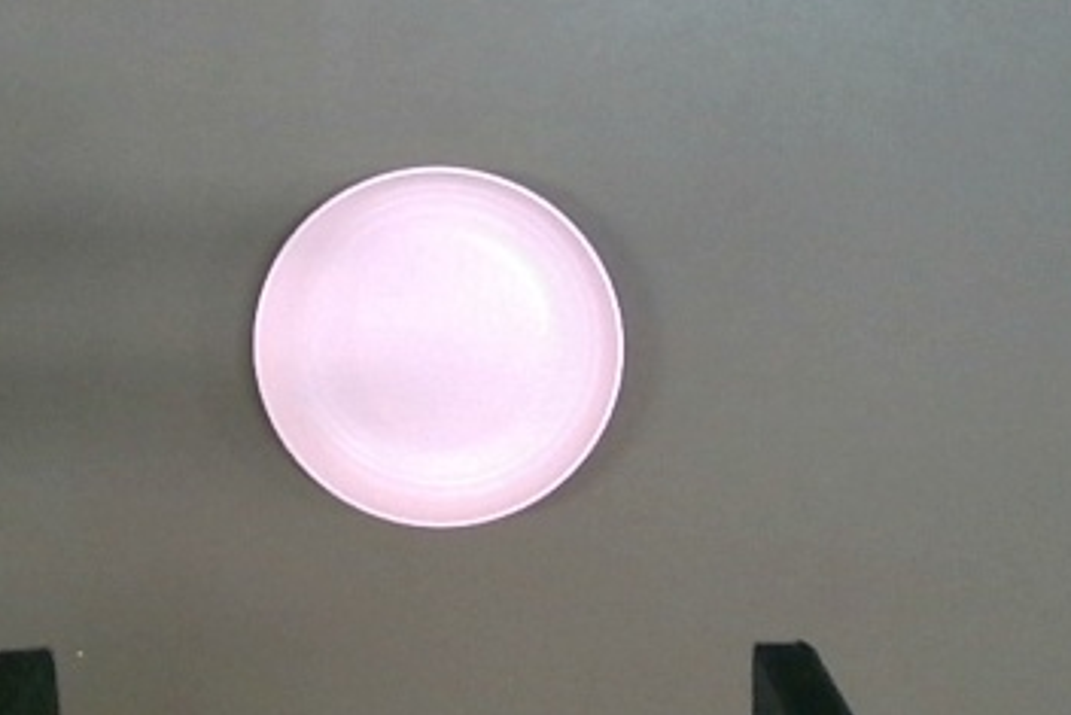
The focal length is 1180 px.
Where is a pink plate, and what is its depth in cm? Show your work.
Pixel: (439, 348)
Edge pixels: (257, 346), (622, 346)
Size in the image = 622 - 257 = 365 px
Actual size: about 19.6 cm
Distance from the camera = focal length * actual size / size in the image = 1180 * 19.6 / 365 = 63.4 cm
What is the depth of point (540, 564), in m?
0.671
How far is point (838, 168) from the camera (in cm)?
63.5
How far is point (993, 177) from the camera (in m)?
0.634
